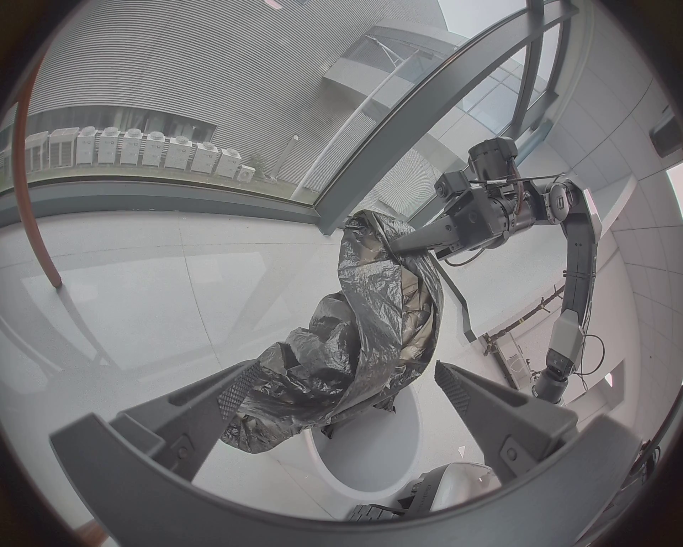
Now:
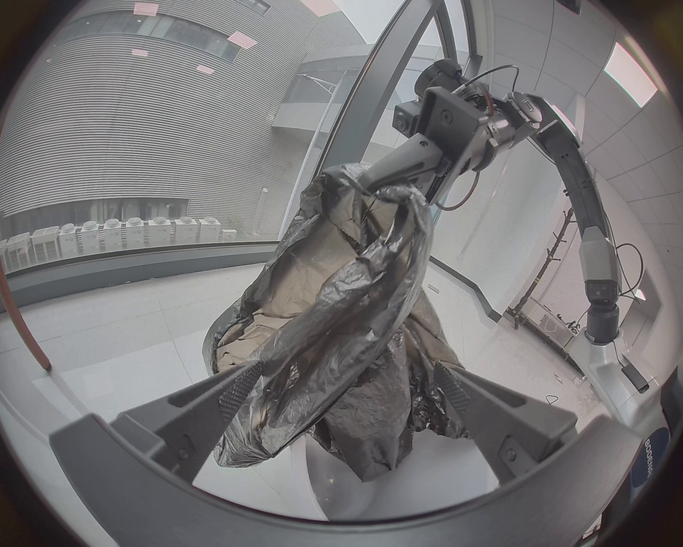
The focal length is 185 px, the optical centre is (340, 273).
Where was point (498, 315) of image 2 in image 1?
[474, 337]
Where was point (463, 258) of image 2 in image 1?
[463, 272]
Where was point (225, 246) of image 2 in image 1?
[252, 195]
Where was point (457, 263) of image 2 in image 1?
[456, 274]
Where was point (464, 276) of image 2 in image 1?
[457, 288]
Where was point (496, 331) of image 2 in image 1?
[466, 350]
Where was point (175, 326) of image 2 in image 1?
[193, 264]
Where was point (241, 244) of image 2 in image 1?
[267, 197]
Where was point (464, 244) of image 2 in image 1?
[469, 260]
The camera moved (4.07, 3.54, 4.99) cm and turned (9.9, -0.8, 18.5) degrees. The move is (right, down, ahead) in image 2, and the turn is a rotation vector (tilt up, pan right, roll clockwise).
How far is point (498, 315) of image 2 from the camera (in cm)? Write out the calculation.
In image 1: (474, 337)
Lens distortion: too large to triangulate
Depth ≈ 146.4 cm
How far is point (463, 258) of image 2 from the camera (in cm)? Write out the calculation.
In image 1: (463, 272)
Lens distortion: too large to triangulate
Depth ≈ 244.8 cm
